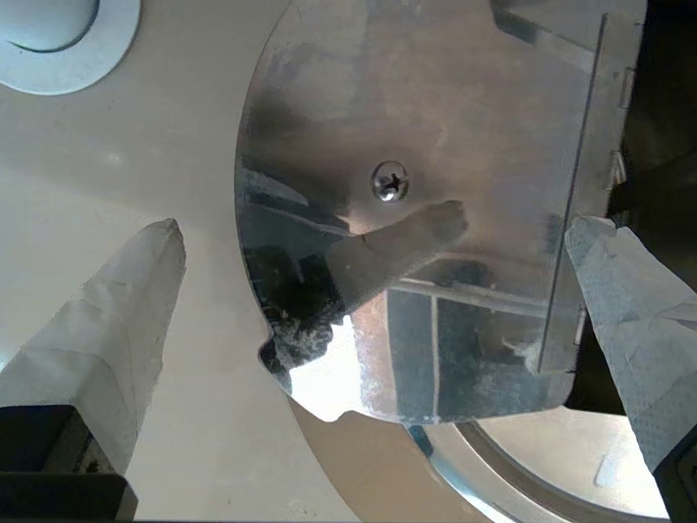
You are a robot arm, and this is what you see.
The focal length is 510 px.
Prompt: What's the camera depth reading for the spot at pixel (191, 109)? Report lengths in cm. Digits only.
Response: 16.4

Prompt: Range to the spot at pixel (7, 258)? Report lengths in cm. Digits only.
Response: 17.4

Prompt: How far does the spot at pixel (355, 464) lie from the point of view of this shot? Report lengths in cm. Digits only.
Response: 17.9

Prompt: Quick check: how far is the spot at pixel (220, 398) from the spot at pixel (454, 490)? Report lengths in cm. Digits only.
Response: 9.0

Prompt: Tell me the distance between the camera and the spot at pixel (454, 490). Report lengths in cm. Digits only.
Response: 18.3

